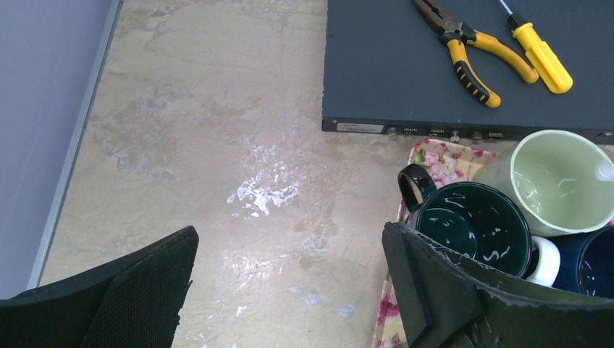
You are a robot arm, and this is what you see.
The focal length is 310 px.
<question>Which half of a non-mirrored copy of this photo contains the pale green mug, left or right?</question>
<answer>right</answer>
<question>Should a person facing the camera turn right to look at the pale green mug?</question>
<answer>no</answer>
